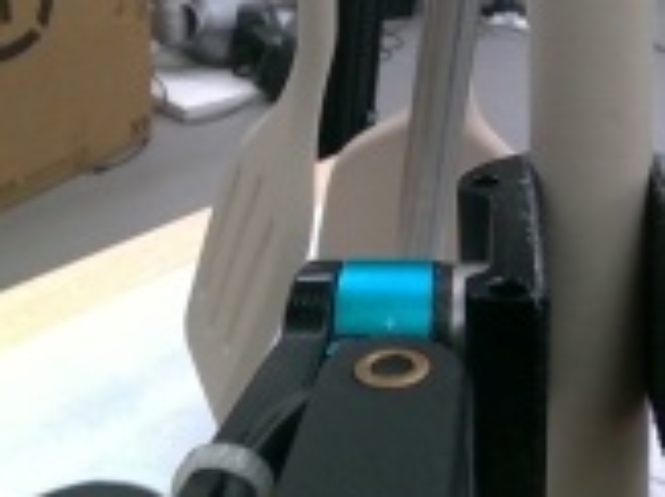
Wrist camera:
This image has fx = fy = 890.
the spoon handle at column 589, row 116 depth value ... 8 cm
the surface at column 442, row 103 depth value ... 29 cm
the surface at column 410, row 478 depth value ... 6 cm
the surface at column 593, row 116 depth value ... 8 cm
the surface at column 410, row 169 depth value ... 30 cm
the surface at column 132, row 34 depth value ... 200 cm
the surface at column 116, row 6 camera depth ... 194 cm
